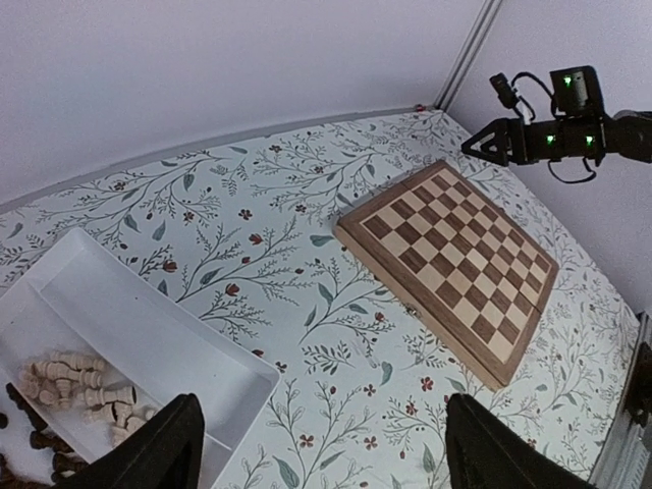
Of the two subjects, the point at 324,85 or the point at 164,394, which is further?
the point at 324,85

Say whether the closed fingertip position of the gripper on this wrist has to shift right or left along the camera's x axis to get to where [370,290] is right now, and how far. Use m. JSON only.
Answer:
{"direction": "right", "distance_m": 0.055}

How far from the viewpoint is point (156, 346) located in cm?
29.4

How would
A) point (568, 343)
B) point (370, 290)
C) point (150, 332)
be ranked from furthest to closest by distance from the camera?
point (568, 343)
point (370, 290)
point (150, 332)

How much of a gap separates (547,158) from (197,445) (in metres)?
0.52

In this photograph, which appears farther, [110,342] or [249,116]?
[249,116]

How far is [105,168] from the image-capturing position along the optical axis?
16.13 inches

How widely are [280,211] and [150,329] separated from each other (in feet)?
0.72

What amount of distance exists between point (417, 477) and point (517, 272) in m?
0.32

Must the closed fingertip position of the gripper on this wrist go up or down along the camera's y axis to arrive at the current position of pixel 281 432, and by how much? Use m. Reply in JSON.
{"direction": "down", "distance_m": 0.122}

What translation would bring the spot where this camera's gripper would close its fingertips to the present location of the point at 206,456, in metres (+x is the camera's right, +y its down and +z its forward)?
(-0.096, 0.126, 0.142)

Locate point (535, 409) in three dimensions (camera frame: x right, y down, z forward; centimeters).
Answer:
(27.1, 21.6, 35.1)

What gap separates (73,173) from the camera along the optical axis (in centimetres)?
39.4

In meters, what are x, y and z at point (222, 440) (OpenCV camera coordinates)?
(-0.087, 0.174, 0.258)

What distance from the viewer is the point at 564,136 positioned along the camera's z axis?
0.38 meters

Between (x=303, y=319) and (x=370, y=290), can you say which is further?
(x=370, y=290)

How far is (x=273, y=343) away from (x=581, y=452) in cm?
44.0

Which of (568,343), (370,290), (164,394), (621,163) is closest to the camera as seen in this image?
(164,394)

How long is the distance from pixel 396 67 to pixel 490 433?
0.71 m

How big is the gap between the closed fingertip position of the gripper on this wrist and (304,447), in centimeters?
22.7

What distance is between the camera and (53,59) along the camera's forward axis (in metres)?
0.27

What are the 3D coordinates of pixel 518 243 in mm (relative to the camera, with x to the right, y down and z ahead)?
(314, 7, 500)

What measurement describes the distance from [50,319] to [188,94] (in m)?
0.34

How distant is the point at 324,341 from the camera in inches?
13.70

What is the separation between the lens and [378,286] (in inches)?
16.08

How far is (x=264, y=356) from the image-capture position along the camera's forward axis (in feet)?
1.05

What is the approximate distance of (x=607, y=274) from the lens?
597 millimetres
